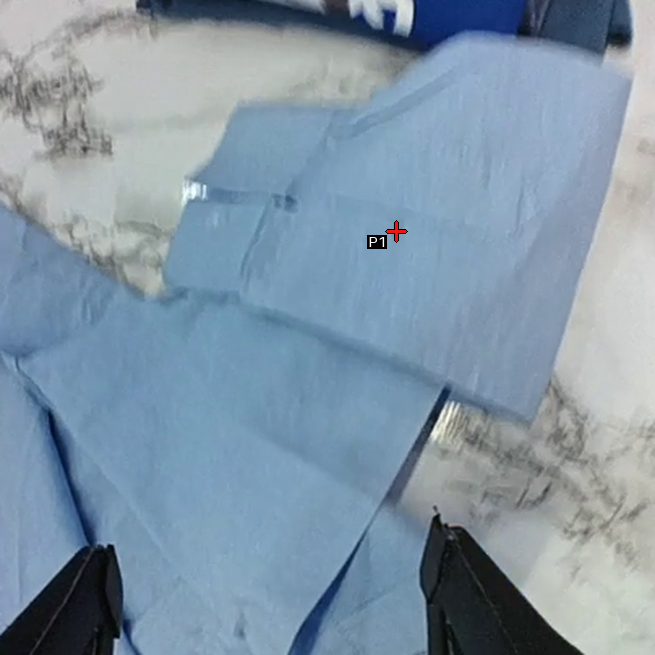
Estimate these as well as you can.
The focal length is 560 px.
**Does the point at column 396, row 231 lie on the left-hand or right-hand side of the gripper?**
right

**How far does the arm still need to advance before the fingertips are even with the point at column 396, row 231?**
0.120m

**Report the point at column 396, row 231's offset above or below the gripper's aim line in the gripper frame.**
up 0.023m

